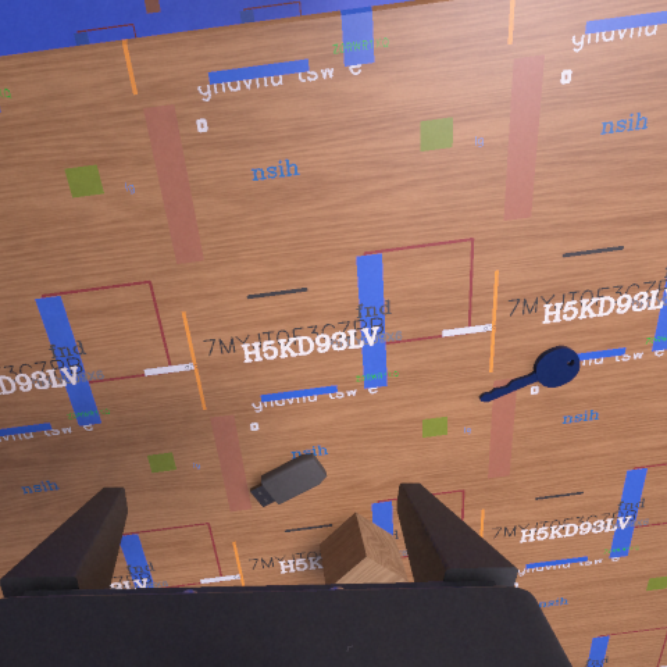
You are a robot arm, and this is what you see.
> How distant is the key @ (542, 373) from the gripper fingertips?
17.8cm
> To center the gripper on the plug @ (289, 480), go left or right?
Right
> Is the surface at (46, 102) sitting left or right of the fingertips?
Left
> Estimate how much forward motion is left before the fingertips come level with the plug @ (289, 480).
9.4cm
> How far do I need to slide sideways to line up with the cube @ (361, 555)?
5.2cm right
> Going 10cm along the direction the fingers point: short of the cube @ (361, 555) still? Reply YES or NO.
NO
